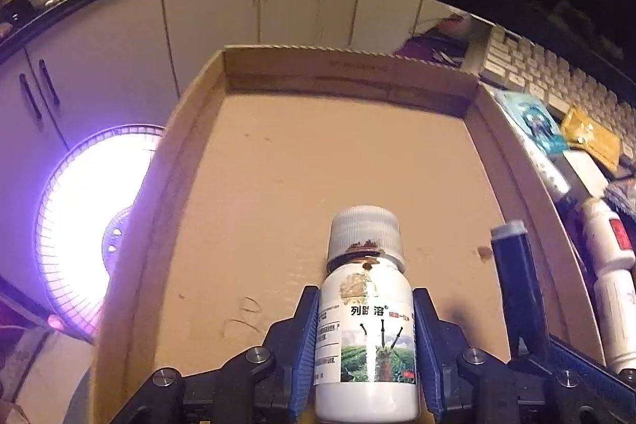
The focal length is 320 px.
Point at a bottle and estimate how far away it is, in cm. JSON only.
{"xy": [365, 339], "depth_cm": 8.6}
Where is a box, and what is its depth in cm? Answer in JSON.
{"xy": [348, 62], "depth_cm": 20.8}
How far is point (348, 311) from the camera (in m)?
0.092
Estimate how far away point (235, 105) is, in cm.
20.3
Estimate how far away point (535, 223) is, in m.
0.164
